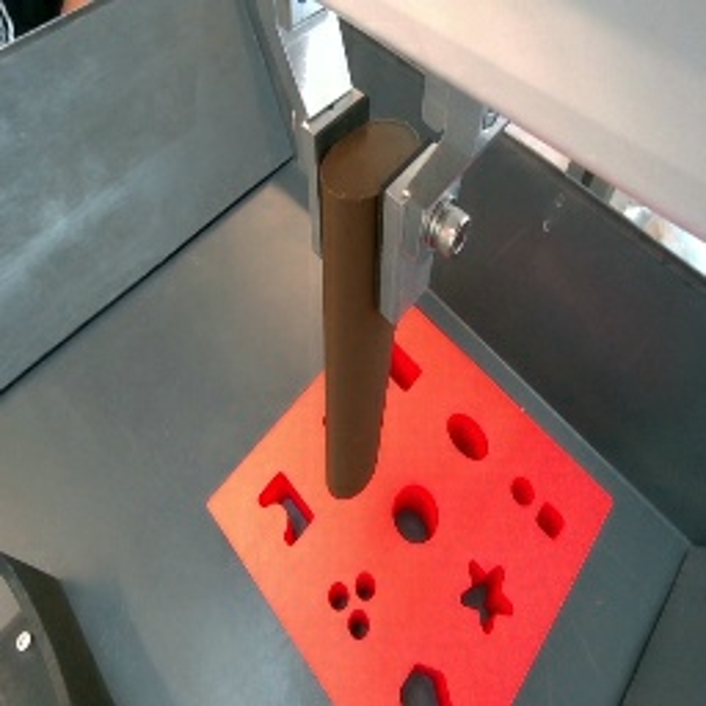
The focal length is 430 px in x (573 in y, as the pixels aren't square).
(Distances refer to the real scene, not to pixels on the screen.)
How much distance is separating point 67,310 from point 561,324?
1.649 ft

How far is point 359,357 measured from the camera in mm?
157

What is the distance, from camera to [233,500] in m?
0.342

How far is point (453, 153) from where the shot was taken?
0.372 ft

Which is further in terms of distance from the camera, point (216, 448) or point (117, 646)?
point (216, 448)

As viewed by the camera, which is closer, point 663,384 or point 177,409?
point 663,384

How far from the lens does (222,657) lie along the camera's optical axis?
13.45 inches

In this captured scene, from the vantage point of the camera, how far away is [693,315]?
0.319 meters

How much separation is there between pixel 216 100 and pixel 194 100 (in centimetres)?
2.6

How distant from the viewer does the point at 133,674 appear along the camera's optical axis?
33.7 centimetres

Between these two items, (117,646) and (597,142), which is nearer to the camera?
(597,142)

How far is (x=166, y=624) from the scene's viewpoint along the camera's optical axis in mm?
352

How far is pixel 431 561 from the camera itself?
0.322 m

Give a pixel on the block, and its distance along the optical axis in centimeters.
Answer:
(456,528), 33.2 centimeters

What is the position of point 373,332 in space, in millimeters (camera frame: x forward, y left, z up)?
(150, -10, 5)

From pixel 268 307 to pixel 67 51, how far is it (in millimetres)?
280

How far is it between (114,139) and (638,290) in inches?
20.51

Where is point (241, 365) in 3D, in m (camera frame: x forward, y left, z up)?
(0.451, 0.109, -0.010)
